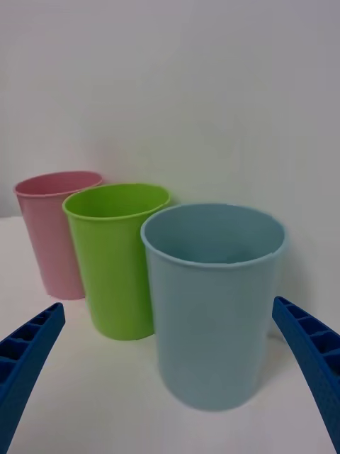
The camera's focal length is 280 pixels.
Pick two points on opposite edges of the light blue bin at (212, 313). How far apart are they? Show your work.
Physical size ≈ 26.7 cm
Opposite edges: (211, 204), (228, 409)
Apparent size = √((228 - 211)² + (409 - 204)²) = 206 px
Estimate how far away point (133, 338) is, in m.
0.462
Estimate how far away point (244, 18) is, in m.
0.324
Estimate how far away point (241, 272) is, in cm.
25.5
